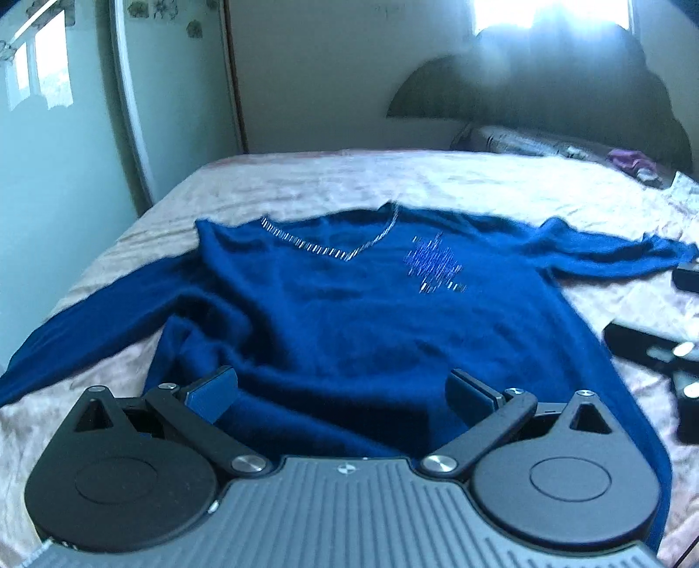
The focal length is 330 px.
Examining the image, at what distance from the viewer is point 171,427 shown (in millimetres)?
71

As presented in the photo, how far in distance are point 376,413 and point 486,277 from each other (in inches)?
7.65

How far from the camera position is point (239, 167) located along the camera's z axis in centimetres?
66.1

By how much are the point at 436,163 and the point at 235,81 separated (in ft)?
4.005

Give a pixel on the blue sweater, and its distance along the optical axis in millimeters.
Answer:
(358,323), 273 millimeters

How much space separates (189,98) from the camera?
97.2 cm

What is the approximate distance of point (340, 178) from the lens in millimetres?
563

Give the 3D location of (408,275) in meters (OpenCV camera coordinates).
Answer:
(0.064, -0.018, 0.325)

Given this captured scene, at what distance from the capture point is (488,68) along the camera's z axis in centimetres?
110.1

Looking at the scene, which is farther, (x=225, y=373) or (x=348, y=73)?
(x=348, y=73)

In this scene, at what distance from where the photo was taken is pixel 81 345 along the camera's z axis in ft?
0.824

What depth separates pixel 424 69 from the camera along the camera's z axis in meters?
1.161

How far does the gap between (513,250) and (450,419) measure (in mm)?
255

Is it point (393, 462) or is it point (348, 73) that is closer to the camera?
point (393, 462)

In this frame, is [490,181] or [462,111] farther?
[462,111]

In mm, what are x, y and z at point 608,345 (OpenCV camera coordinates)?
(244, 49, 223)

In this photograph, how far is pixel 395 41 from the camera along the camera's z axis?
43.22 inches

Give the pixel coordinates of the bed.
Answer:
[349, 183]

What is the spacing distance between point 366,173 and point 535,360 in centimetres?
47.0
